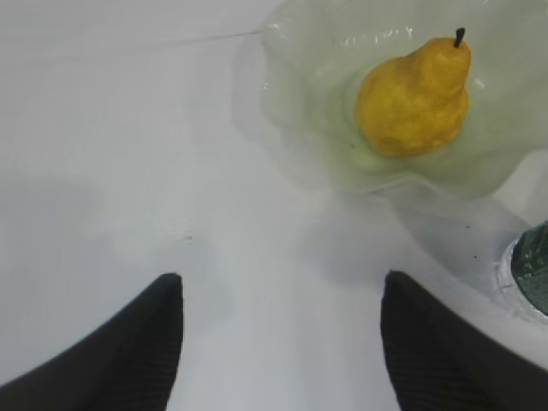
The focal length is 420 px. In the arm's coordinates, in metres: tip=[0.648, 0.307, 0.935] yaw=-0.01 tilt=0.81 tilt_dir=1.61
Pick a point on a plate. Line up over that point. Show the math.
Plate: pixel (299, 129)
Where the gripper would land: (291, 351)
Gap right in the image ≈ 0.008 m
Gap up in the image ≈ 0.139 m
Image right, in the arm's axes = (cos(yaw), sin(yaw)) = (cos(-0.01), sin(-0.01)) = (1.000, -0.010)
Image up, in the arm's axes = (-sin(yaw), cos(yaw)) = (0.010, 1.000)
Move = gap right × image right + gap up × image up = 0.008 × (1.000, -0.010) + 0.139 × (0.010, 1.000) = (0.009, 0.139) m
New position = tip + move = (0.648, 0.307) + (0.009, 0.139) = (0.657, 0.446) m
Distance to move = √(0.009² + 0.139²) = 0.139 m
Lined up before the move (within 0.02 m)? 0.139 ≥ 0.02, so no
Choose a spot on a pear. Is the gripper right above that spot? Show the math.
Pear: pixel (413, 98)
Where the gripper would land: (291, 351)
Gap right in the image ≈ 0.080 m
Gap up in the image ≈ 0.147 m
Image right, in the arm's axes = (cos(yaw), sin(yaw)) = (cos(-0.01), sin(-0.01)) = (1.000, -0.010)
Image up, in the arm's axes = (-sin(yaw), cos(yaw)) = (0.010, 1.000)
Move = gap right × image right + gap up × image up = 0.080 × (1.000, -0.010) + 0.147 × (0.010, 1.000) = (0.081, 0.146) m
New position = tip + move = (0.648, 0.307) + (0.081, 0.146) = (0.729, 0.453) m
Distance to move = √(0.081² + 0.146²) = 0.167 m
Lined up (within 0.02 m)? 0.167 ≥ 0.02, so no
